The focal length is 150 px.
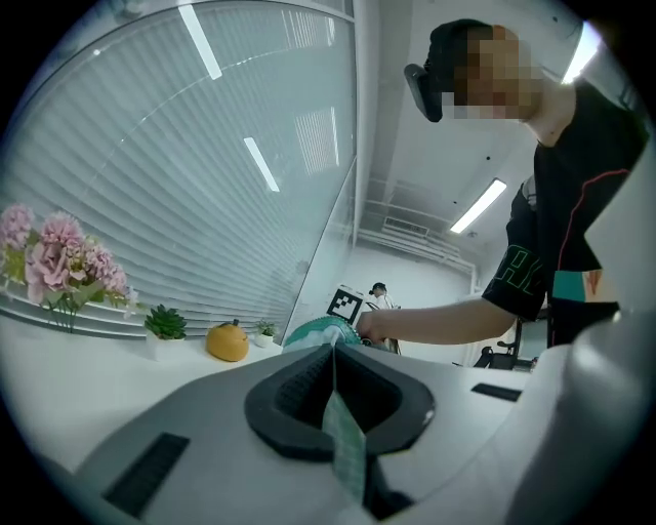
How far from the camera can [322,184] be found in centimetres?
81.3

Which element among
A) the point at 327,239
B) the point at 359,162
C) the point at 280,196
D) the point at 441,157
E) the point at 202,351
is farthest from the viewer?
the point at 441,157

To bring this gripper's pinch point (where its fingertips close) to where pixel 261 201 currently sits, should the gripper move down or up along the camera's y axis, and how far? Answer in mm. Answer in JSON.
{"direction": "up", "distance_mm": 247}

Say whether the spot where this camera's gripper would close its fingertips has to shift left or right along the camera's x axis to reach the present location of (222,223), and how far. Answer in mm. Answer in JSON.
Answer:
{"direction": "left", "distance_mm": 265}

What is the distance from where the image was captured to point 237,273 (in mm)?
417

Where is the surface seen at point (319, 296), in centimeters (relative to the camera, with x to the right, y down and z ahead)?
(-10.2, 31.1, 148.9)

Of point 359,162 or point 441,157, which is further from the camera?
point 441,157

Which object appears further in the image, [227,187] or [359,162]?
[359,162]

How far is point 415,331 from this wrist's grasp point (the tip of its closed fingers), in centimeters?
20.6

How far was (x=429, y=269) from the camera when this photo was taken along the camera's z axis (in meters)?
3.248

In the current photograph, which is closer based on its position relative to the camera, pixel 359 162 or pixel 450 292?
pixel 359 162

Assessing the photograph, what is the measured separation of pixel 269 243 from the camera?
529 mm

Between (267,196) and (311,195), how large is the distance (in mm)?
336

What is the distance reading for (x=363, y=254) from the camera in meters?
3.427

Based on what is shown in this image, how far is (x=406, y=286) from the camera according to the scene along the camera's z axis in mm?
3156

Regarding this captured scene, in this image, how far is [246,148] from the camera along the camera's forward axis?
12.00 inches

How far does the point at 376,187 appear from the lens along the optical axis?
2.731 meters

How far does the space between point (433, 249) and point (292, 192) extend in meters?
3.294

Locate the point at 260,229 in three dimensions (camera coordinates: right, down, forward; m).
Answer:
(-0.221, -0.115, 0.466)

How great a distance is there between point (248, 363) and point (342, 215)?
4.837ft

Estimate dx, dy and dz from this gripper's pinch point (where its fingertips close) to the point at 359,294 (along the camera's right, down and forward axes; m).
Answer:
(0.046, 0.001, 0.167)

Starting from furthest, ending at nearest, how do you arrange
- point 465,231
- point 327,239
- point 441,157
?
point 465,231 → point 441,157 → point 327,239

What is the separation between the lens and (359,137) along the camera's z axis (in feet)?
3.693

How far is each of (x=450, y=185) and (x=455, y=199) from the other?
0.354 m

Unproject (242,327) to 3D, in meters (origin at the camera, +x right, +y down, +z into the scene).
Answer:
(-0.316, 0.227, 0.496)

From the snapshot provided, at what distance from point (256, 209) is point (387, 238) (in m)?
3.023

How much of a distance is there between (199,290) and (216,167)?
0.922 ft
